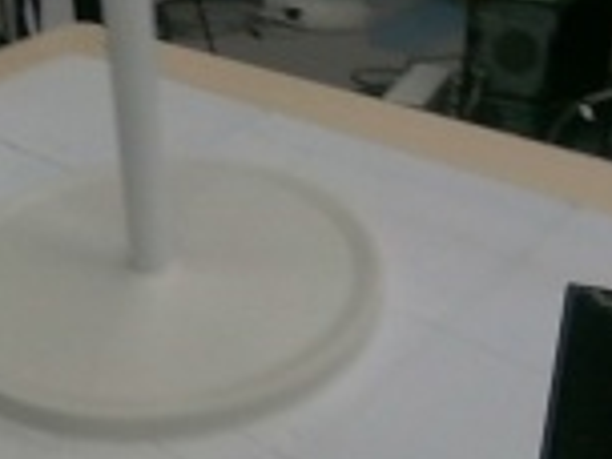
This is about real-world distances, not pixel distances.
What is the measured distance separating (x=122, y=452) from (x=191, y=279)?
10.1 centimetres

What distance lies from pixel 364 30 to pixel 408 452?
2.40 m

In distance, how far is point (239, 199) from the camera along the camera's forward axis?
0.45m

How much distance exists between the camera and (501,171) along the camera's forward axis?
52.4 cm

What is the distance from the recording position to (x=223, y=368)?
34.1 centimetres

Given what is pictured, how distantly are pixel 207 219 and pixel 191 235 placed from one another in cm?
1.6

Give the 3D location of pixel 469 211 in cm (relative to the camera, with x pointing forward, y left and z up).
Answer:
(46.6, -7.9, 0.8)

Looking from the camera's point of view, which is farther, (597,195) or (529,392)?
(597,195)

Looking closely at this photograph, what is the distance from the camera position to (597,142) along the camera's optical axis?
5.966 feet

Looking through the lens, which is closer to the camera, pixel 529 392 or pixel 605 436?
pixel 605 436

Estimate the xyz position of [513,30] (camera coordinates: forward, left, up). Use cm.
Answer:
(170.9, -36.0, 35.5)

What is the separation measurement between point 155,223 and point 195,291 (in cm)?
3.5

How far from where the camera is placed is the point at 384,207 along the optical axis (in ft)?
1.54

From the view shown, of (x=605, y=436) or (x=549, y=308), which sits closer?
(x=605, y=436)

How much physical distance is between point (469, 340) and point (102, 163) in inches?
9.74

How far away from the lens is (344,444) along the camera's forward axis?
0.32m

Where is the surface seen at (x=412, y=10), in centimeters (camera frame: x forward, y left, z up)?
(277.1, -29.8, 64.7)

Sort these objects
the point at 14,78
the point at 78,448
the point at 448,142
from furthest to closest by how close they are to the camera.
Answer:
the point at 14,78 → the point at 448,142 → the point at 78,448

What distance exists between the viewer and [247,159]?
51.8 cm

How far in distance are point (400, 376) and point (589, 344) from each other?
0.850 ft

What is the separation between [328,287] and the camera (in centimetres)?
38.8

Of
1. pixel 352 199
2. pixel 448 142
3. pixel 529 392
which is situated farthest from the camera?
pixel 448 142

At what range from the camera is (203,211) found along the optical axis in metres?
0.44
